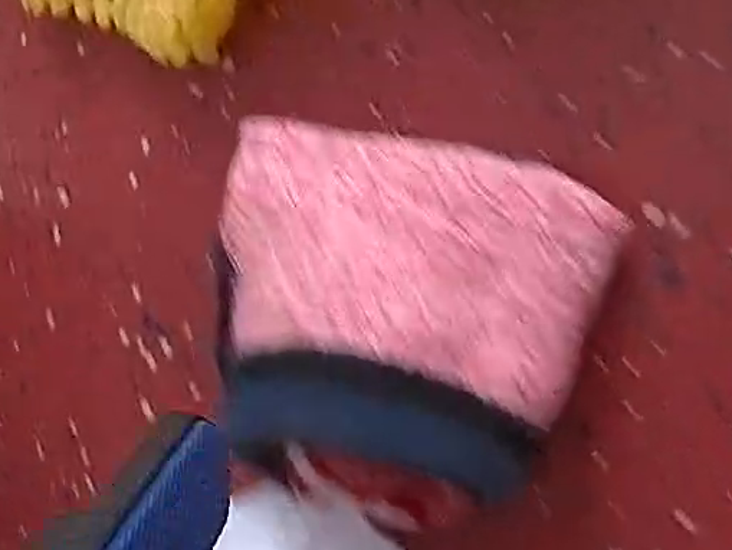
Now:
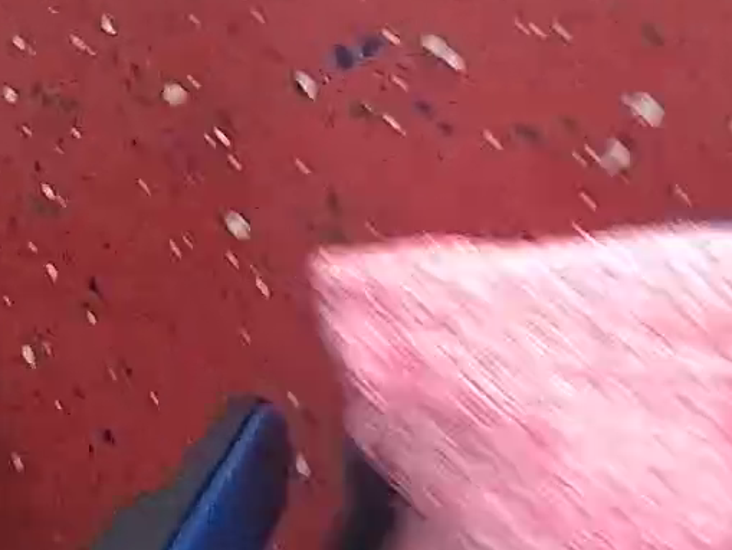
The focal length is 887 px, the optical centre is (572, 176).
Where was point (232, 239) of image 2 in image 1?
out of view
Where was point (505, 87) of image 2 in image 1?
out of view
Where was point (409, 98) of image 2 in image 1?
out of view
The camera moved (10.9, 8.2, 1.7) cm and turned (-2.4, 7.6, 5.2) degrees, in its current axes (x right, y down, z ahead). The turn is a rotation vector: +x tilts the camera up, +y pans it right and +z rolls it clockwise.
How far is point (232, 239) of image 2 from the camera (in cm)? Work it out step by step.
Match in image 1: out of view, so can't triangulate
Depth by eye: about 13.4 cm
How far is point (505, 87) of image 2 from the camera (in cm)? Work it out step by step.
Match in image 1: out of view, so can't triangulate
Depth by eye: about 12.5 cm
